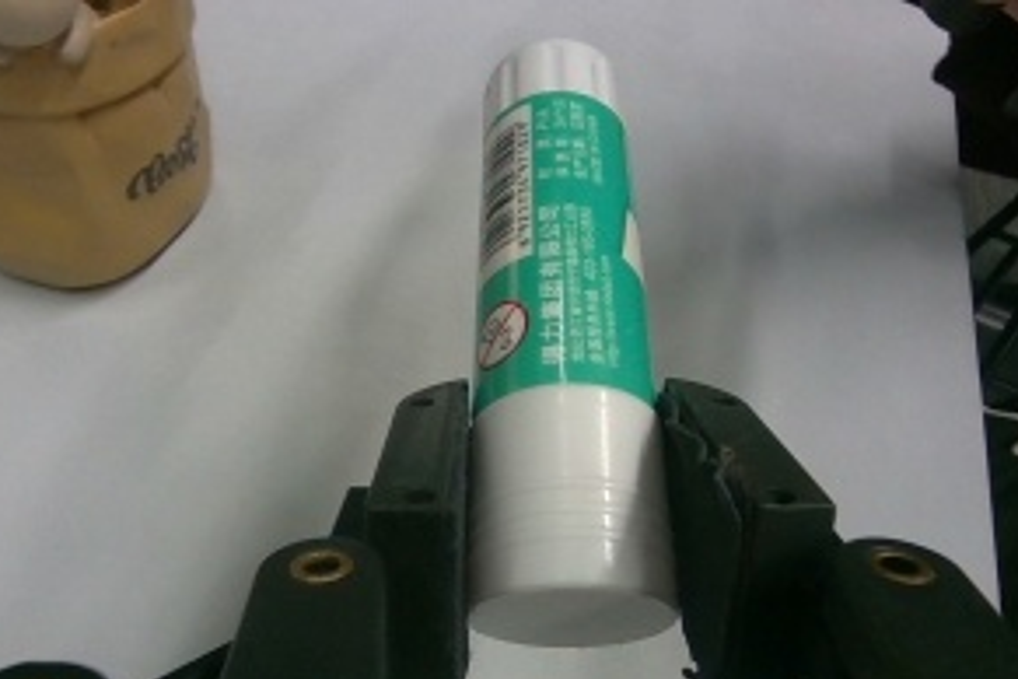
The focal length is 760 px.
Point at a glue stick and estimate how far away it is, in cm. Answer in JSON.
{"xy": [568, 537], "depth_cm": 7.4}
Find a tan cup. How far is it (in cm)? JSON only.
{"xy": [57, 148], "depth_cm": 19.2}
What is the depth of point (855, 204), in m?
0.327
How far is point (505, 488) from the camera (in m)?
0.079
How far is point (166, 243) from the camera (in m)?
0.240
